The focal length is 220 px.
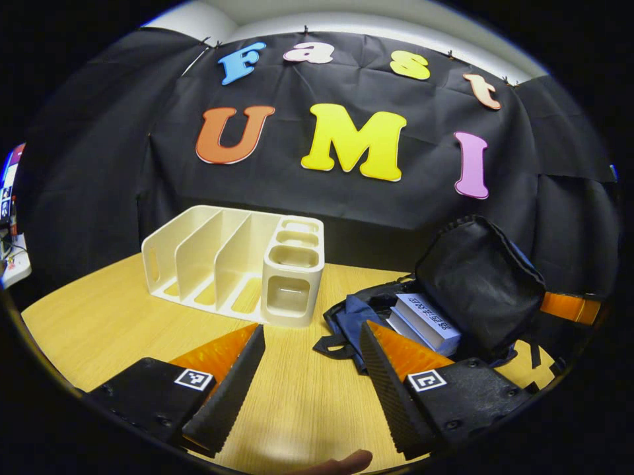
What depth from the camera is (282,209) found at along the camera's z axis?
688mm

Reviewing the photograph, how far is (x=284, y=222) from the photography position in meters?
0.47

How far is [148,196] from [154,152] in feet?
0.73

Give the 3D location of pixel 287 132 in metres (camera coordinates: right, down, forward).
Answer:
(-0.103, -0.417, 0.638)

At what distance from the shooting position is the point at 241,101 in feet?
1.99

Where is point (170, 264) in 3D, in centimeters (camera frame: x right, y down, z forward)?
(-32.7, 6.6, 37.9)

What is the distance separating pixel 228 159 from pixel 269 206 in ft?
0.84

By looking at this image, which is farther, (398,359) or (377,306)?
(377,306)

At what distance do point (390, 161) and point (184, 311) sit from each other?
75.1 centimetres

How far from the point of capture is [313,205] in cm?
68.3

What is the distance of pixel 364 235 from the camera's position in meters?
0.68

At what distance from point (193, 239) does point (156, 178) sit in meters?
0.58

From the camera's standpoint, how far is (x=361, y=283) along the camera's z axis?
0.57 meters

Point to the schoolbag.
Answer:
(352, 316)

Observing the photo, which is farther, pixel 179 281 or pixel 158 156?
pixel 158 156

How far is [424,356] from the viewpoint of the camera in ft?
0.28

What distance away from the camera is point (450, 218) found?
0.62 meters

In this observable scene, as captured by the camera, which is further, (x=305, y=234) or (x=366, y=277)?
(x=366, y=277)

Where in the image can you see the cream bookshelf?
(234, 264)
